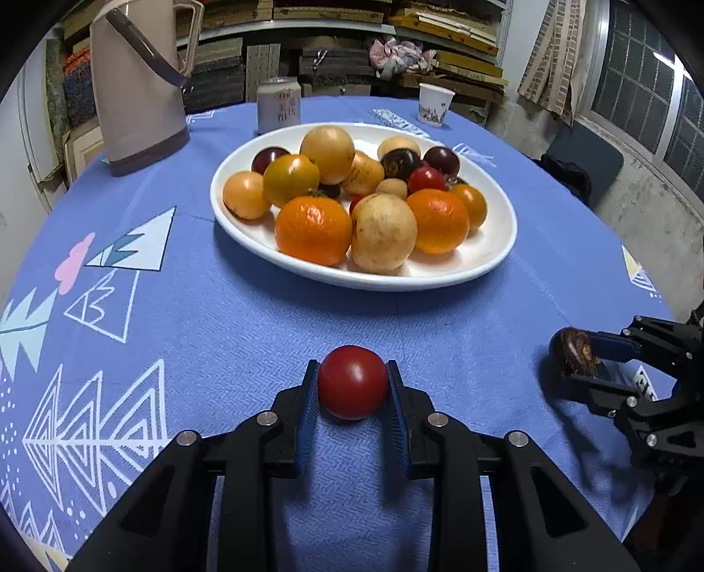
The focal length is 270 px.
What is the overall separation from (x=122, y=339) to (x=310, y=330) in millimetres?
128

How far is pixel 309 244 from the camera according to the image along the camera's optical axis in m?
0.14

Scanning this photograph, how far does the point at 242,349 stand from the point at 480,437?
121 millimetres

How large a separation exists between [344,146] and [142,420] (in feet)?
0.69

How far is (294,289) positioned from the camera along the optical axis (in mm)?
165

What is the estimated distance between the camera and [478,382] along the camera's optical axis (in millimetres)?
136

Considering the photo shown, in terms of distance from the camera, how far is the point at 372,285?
130mm

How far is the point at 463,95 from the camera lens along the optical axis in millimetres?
1143

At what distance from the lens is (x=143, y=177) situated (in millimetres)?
260

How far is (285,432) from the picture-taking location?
0.247ft

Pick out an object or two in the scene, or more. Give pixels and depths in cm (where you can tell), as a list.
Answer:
- white plate [493, 260]: 14.9 cm
- drink can [278, 104]: 28.8 cm
- small red tomato [353, 382]: 10.0 cm
- beige thermos jug [137, 84]
- paper cup [434, 104]: 40.5 cm

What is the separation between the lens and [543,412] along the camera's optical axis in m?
0.12

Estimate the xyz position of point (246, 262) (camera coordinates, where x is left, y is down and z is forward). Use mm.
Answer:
(73, -26, 175)

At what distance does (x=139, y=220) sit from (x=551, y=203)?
0.52m

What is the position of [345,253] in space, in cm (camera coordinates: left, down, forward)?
(0.4, -2.7, 15.4)

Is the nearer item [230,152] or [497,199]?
[497,199]

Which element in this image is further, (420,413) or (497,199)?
(497,199)

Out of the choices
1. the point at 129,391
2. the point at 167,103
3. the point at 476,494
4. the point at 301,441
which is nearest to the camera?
the point at 476,494
